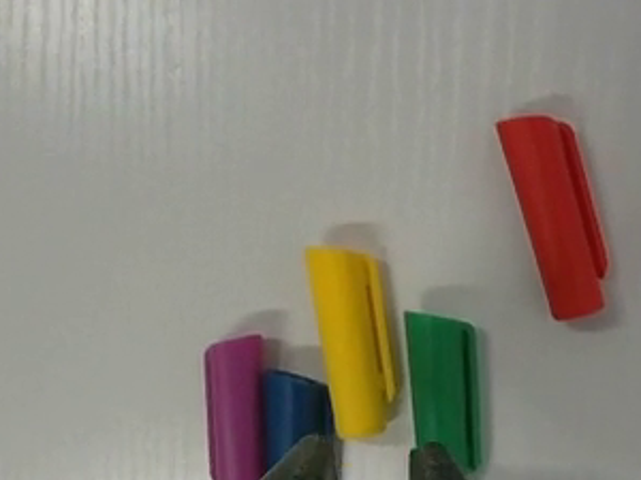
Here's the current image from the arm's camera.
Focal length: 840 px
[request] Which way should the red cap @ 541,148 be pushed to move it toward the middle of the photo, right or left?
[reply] Left.
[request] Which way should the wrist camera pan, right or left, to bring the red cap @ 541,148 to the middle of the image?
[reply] Right.
